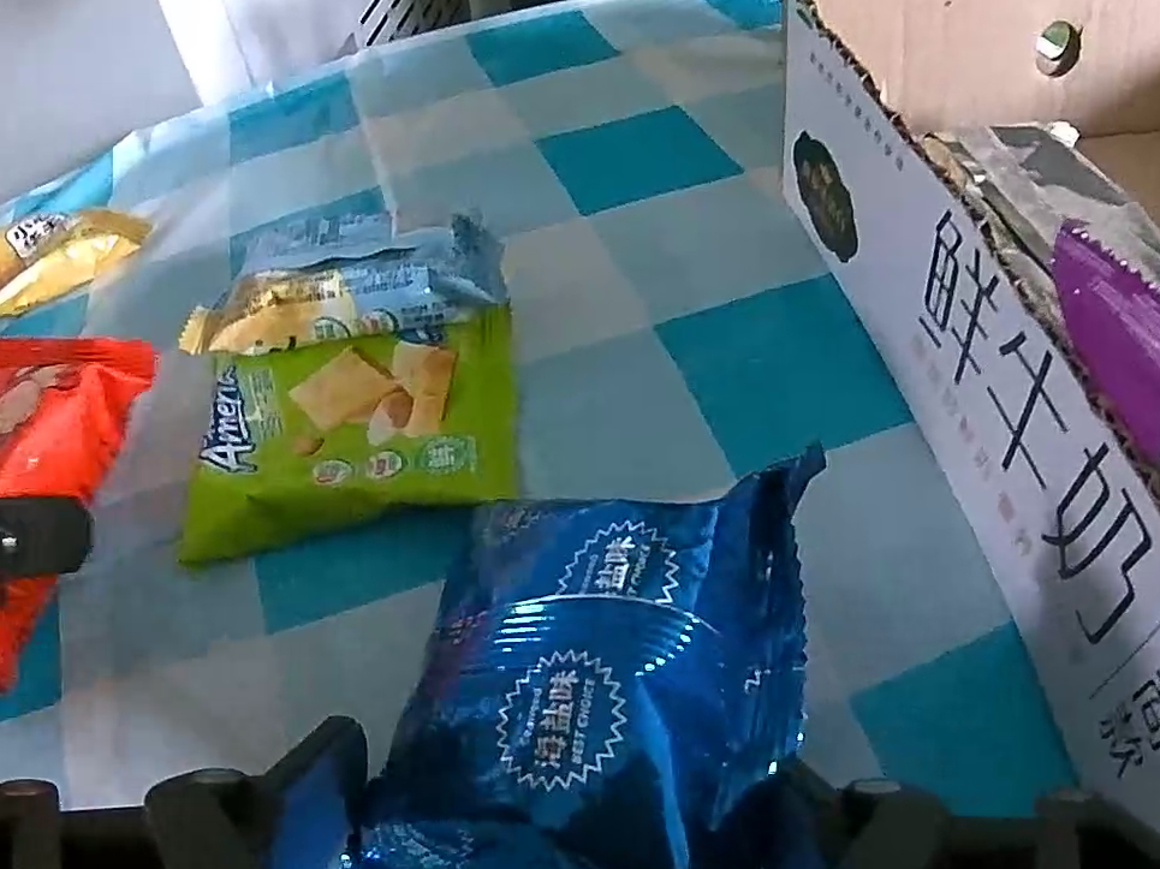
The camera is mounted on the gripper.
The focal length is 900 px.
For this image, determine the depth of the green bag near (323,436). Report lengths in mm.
About 203 mm from the camera.
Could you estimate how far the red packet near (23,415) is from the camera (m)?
Looks like 0.197 m.
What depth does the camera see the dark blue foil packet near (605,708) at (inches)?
It's roughly 4.1 in from the lens.
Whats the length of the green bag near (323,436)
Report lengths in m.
It comes to about 0.077 m.
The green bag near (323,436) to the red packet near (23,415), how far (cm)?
Somewhere around 8.0 cm.
